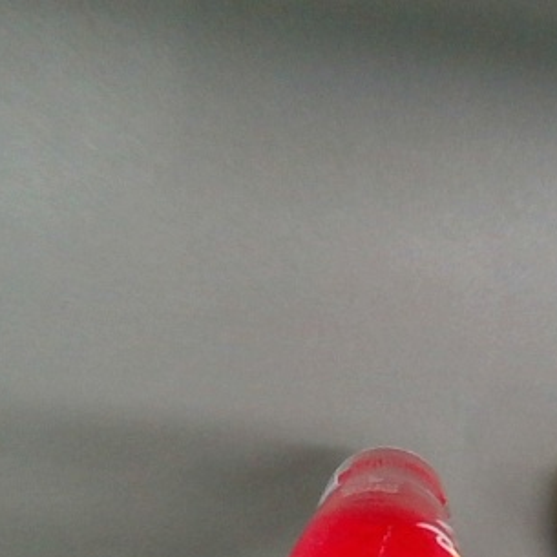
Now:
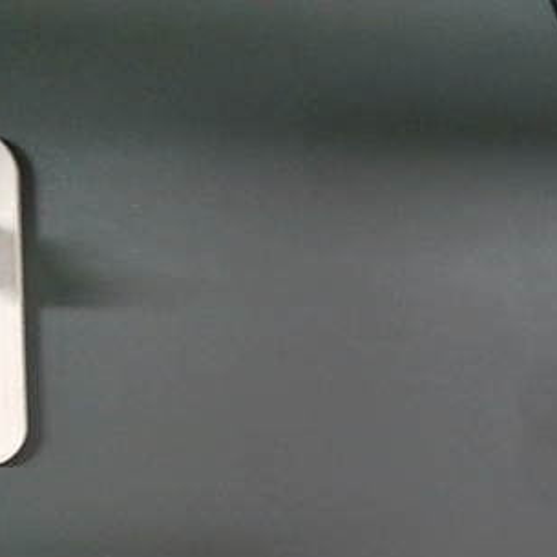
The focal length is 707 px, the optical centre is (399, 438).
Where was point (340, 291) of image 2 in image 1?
[223, 254]
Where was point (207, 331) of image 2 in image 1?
[28, 293]
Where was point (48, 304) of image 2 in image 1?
out of view
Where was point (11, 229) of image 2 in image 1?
out of view
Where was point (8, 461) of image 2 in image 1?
out of view
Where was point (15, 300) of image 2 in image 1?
out of view
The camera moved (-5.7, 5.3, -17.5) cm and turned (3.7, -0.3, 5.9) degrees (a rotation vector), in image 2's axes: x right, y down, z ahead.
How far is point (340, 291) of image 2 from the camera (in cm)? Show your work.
In image 1: (223, 254)
Lens distortion: small
Corrected for the turn = (223, 254) rotated by (-3.7, 0.3, -5.9) degrees = (214, 321)
Shift in x = 214 − 340 = -126 px
Pixels from centre = 214 − 399 = -185 px
Depth = (focal length × move right − pixels from centre × move ahead) ÷ shift = (707 × (-5.7) − (-185) × (-17.5)) ÷ (-126) = (-4029.9 − 3237.5) ÷ (-126) = -7267.4 ÷ (-126) = 57.7 cm
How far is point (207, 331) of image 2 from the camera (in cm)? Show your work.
In image 1: (28, 293)
Lens distortion: small
Corrected for the turn = (28, 293) rotated by (-3.7, 0.3, -5.9) degrees = (26, 378)
Shift in x = 26 − 207 = -181 px
Pixels from centre = 26 − 399 = -373 px
Depth = (focal length × move right − pixels from centre × move ahead) ÷ shift = (707 × (-5.7) − (-373) × (-17.5)) ÷ (-181) = (-4029.9 − 6527.5) ÷ (-181) = -10557.4 ÷ (-181) = 58.3 cm
